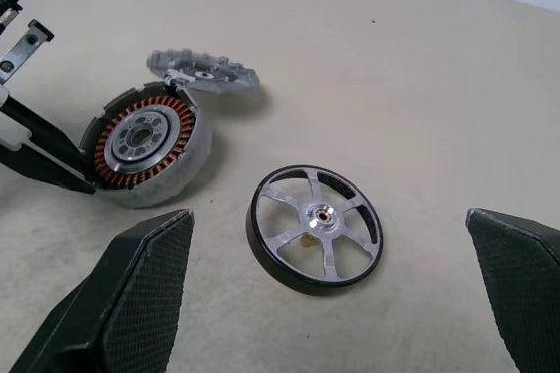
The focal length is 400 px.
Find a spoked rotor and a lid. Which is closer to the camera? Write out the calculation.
Spoked rotor: pixel (315, 228), depth ≈ 24.8 cm
Lid: pixel (203, 70), depth ≈ 30.1 cm
Depths: 24.8 < 30.1
Closer: spoked rotor
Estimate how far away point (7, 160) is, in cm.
22.1
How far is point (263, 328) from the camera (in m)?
0.217
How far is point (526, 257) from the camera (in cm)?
7.6
